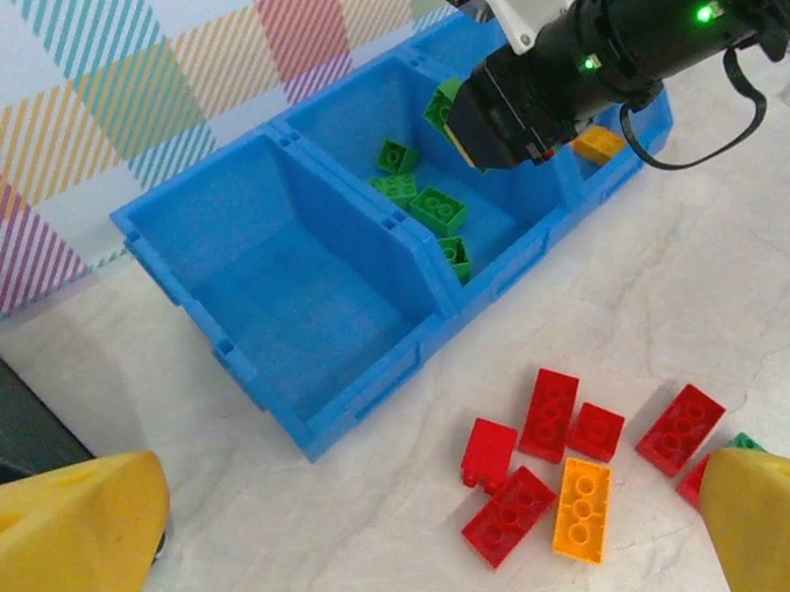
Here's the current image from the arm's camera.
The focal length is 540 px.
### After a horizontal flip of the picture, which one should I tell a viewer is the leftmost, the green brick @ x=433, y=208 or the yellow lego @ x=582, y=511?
the yellow lego

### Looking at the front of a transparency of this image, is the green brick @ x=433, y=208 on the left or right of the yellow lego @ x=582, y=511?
left

